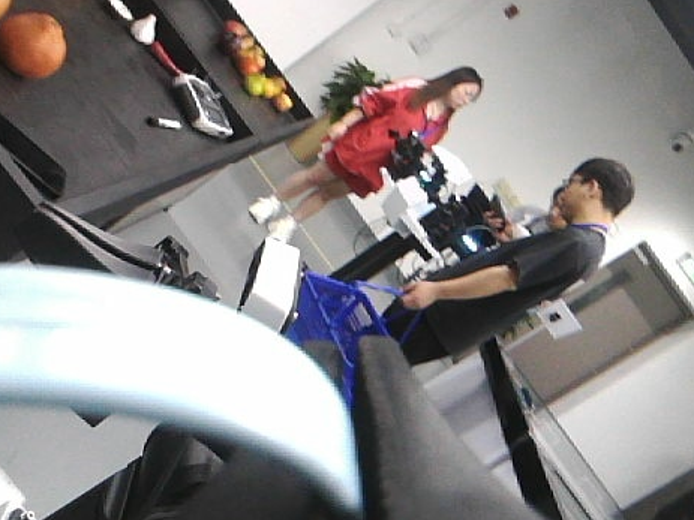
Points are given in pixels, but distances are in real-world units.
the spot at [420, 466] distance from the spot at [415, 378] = 0.9 in
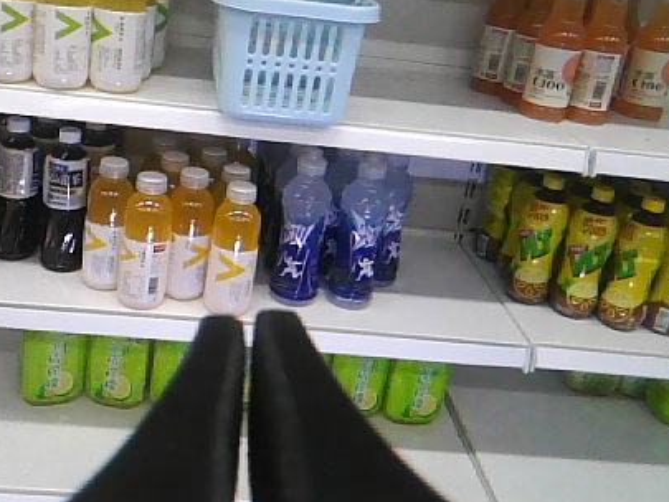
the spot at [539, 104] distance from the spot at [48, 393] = 33.3 in
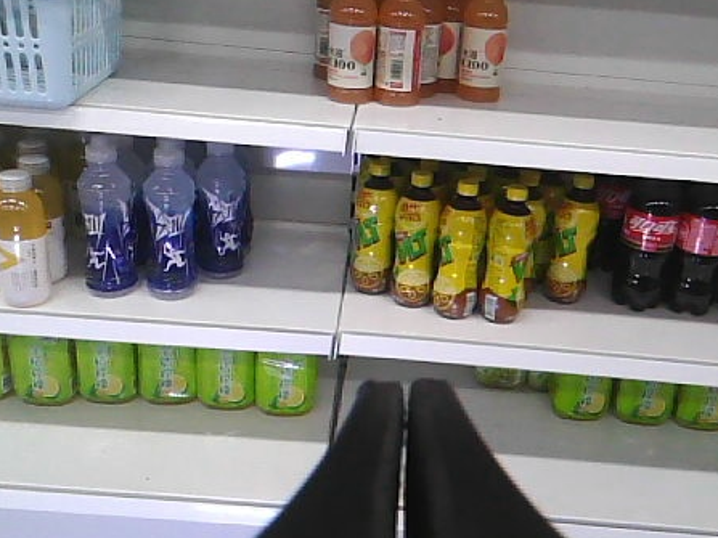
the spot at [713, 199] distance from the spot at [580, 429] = 17.6 in
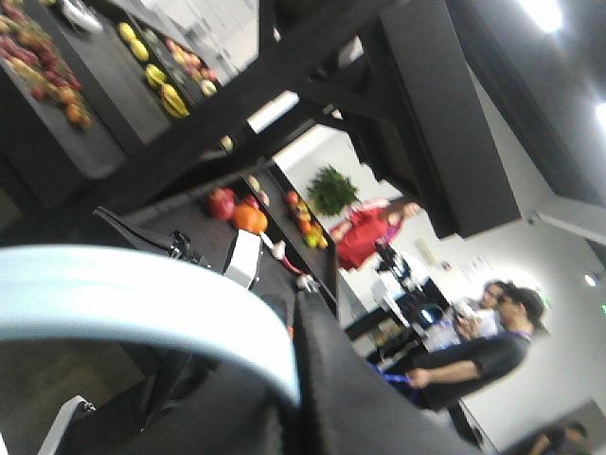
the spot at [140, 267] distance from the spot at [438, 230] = 33.1 in
